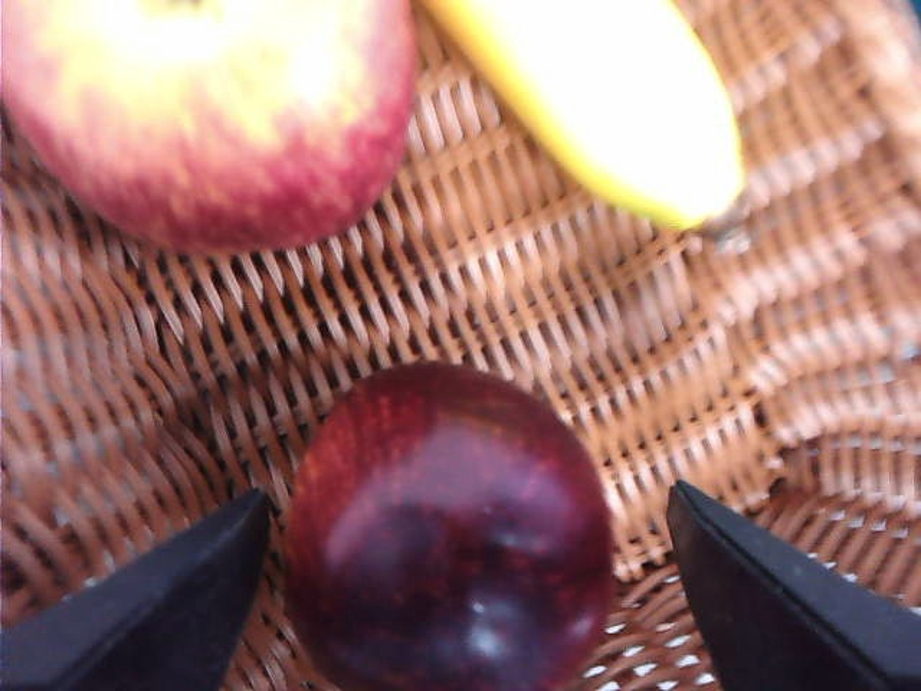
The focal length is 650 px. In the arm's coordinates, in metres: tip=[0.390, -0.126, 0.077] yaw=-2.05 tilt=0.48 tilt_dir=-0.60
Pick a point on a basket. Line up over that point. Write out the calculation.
Basket: pixel (753, 373)
Where the gripper would land: (476, 503)
Offset right in the image ≈ 0.075 m
Offset up in the image ≈ 0.028 m
Image right, in the arm's axes = (cos(yaw), sin(yaw)) = (cos(-2.05), sin(-2.05)) = (-0.461, -0.887)
Image up, in the arm's axes = (-sin(yaw), cos(yaw)) = (0.887, -0.461)
Move = offset right · image right + offset up · image up = 0.075 · (-0.461, -0.887) + 0.028 · (0.887, -0.461) = (-0.010, -0.079) m
New position = tip + move = (0.390, -0.126) + (-0.010, -0.079) = (0.380, -0.205) m
Length of the move = √((-0.010)² + (-0.079)²) = 0.080 m
Already lined up (within 0.02 m)? 0.080 ≥ 0.02, so no
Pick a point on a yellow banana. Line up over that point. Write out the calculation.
Yellow banana: pixel (612, 79)
Where the gripper would land: (476, 503)
Offset right in the image ≈ 0.027 m
Offset up in the image ≈ 0.083 m
Image right, in the arm's axes = (cos(yaw), sin(yaw)) = (cos(-2.05), sin(-2.05)) = (-0.461, -0.887)
Image up, in the arm's axes = (-sin(yaw), cos(yaw)) = (0.887, -0.461)
Move = offset right · image right + offset up · image up = 0.027 · (-0.461, -0.887) + 0.083 · (0.887, -0.461) = (0.061, -0.062) m
New position = tip + move = (0.390, -0.126) + (0.061, -0.062) = (0.451, -0.188) m
Length of the move = √(0.061² + (-0.062)²) = 0.087 m
Already lined up (within 0.02 m)? 0.087 ≥ 0.02, so no
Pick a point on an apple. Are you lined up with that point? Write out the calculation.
Apple: pixel (219, 125)
Where the gripper would land: (476, 503)
Offset right in the image ≈ -0.040 m
Offset up in the image ≈ 0.060 m
Image right, in the arm's axes = (cos(yaw), sin(yaw)) = (cos(-2.05), sin(-2.05)) = (-0.461, -0.887)
Image up, in the arm's axes = (-sin(yaw), cos(yaw)) = (0.887, -0.461)
Move = offset right · image right + offset up · image up = -0.040 · (-0.461, -0.887) + 0.060 · (0.887, -0.461) = (0.072, 0.008) m
New position = tip + move = (0.390, -0.126) + (0.072, 0.008) = (0.462, -0.118) m
Length of the move = √(0.072² + 0.008²) = 0.072 m
Lined up (within 0.02 m)? 0.072 ≥ 0.02, so no
